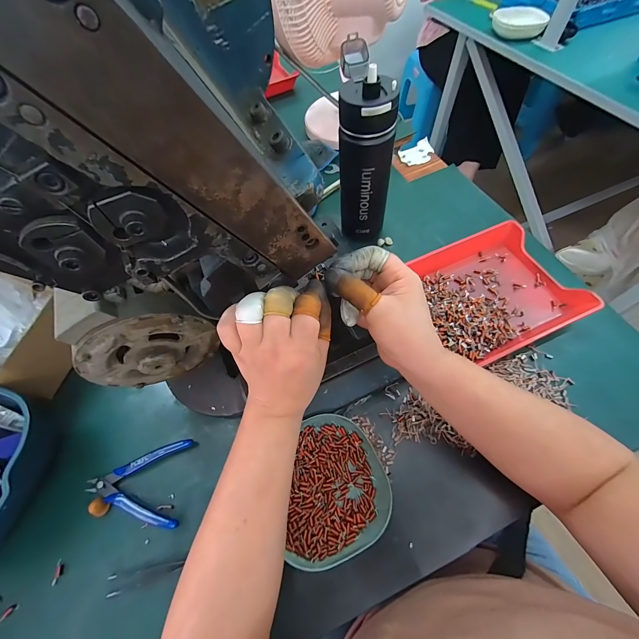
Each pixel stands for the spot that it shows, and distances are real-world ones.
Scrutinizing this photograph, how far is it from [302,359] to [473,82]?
1308 mm

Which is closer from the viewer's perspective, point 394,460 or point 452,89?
point 394,460

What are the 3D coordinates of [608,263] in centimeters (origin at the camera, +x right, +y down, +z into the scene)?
(94.5, -18.3, 95.6)

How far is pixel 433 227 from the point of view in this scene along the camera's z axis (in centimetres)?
49.9

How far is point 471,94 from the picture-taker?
1.07 meters

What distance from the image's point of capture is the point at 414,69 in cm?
142.6

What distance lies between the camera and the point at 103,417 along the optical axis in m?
0.39

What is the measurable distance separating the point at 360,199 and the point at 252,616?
1.513ft

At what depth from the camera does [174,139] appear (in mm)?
124

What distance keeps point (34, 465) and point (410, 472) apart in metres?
0.46

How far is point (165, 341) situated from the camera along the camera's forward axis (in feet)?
0.96

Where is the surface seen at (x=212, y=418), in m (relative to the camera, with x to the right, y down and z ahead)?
(-0.137, 0.127, 0.375)

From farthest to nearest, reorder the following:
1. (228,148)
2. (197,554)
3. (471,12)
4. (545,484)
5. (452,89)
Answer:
1. (452,89)
2. (471,12)
3. (545,484)
4. (197,554)
5. (228,148)

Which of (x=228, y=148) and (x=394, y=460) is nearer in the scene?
(x=228, y=148)

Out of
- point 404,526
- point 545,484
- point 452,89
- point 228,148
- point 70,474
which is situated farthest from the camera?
point 452,89

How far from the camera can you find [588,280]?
3.898 feet

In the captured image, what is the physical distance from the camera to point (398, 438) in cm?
34.9

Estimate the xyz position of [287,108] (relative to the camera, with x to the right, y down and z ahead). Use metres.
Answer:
(-0.084, -0.545, 0.756)

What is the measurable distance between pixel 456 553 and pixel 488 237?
1.374 ft

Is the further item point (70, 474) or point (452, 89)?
point (452, 89)

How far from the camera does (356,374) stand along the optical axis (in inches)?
14.27

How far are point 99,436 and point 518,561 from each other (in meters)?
0.53

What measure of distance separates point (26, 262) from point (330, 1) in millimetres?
610
